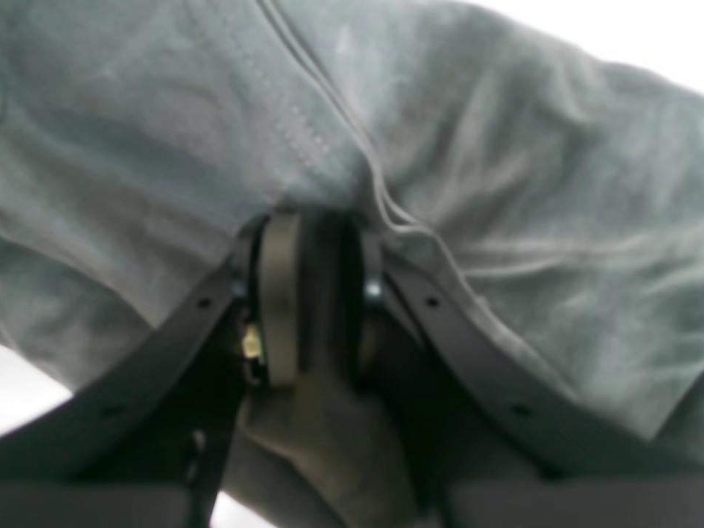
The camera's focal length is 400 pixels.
What depth would a depth sensor at the camera report for pixel (72, 231)?
Options: 10.9 cm | 20.1 cm
=> 10.9 cm
depth of pixel (34, 86)
Options: 11.1 cm | 18.1 cm
=> 11.1 cm
How far into the scene is pixel (457, 162), counting from the camera?
Options: 3.0 cm | 5.9 cm | 11.6 cm | 1.5 cm
=> 11.6 cm
The T-shirt at (510, 221) is how far from the camera?
Options: 11.7 cm | 7.0 cm
=> 11.7 cm
distance camera pixel (510, 199)
Options: 21.4 cm | 6.4 cm | 11.7 cm | 3.5 cm
=> 11.7 cm
